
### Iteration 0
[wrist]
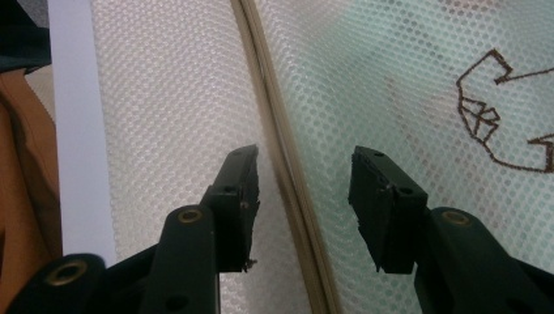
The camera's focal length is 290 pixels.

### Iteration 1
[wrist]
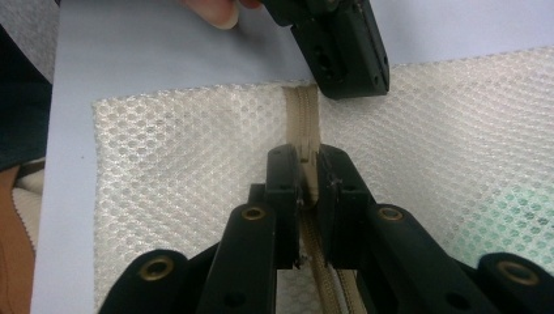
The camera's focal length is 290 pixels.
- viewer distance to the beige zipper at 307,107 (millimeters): 121
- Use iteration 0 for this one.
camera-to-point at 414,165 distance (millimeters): 133

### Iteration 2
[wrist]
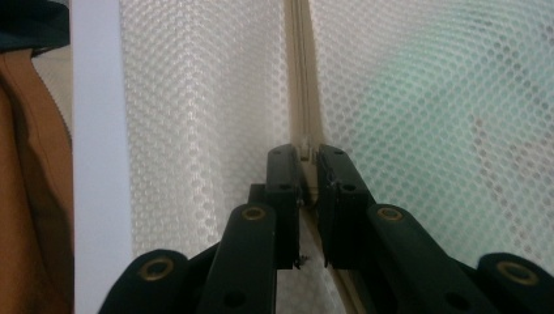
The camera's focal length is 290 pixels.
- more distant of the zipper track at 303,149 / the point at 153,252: zipper track at 303,149
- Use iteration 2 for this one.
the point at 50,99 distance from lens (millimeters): 183
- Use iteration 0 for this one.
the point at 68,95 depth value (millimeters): 149
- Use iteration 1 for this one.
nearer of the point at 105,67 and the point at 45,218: point at 45,218
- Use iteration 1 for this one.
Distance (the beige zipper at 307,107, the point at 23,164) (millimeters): 211
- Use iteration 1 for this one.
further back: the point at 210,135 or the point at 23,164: point at 23,164
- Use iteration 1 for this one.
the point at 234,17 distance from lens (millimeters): 114
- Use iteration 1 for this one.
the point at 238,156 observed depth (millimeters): 118
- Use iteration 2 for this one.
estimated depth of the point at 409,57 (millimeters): 129
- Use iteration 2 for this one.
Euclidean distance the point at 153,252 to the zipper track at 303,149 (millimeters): 59
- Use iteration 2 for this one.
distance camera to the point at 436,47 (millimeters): 129
